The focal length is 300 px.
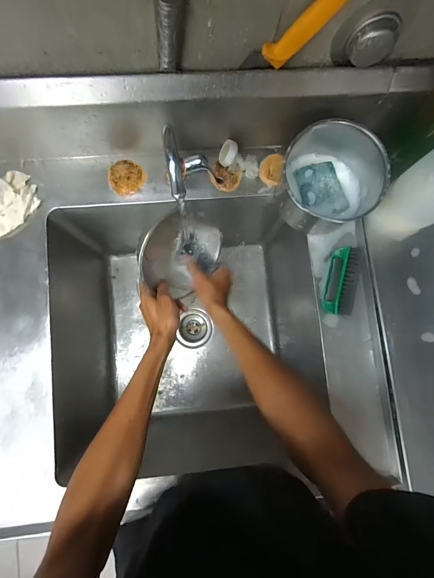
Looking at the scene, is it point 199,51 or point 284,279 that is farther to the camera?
point 284,279

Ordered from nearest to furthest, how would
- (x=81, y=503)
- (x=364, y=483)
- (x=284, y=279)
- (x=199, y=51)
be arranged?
1. (x=364, y=483)
2. (x=81, y=503)
3. (x=199, y=51)
4. (x=284, y=279)

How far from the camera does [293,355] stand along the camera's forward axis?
0.76 m

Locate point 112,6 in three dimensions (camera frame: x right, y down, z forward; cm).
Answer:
(-12.5, -33.9, 35.3)

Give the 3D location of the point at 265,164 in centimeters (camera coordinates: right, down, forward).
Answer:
(9.8, -25.4, 60.0)

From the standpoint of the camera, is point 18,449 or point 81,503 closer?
point 81,503

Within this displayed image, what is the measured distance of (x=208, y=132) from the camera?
22.56 inches

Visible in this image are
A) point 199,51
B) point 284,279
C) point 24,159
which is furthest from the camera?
point 284,279

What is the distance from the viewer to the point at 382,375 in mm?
552

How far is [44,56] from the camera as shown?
0.41 m

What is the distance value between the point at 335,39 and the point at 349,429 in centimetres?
64.0

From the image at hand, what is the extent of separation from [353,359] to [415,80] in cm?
49.3

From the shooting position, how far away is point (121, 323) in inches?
34.82

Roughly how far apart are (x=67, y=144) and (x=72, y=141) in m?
0.01

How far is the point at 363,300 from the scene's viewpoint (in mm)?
569

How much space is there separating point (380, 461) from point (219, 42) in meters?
0.73

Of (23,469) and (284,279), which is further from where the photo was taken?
(284,279)

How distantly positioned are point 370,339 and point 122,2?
634 millimetres

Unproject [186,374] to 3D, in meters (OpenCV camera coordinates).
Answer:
(-0.090, 0.255, 0.884)

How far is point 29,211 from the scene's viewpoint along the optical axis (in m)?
0.56

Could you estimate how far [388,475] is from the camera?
529mm

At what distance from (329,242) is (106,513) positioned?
555 millimetres

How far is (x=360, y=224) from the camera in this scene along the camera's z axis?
0.58m
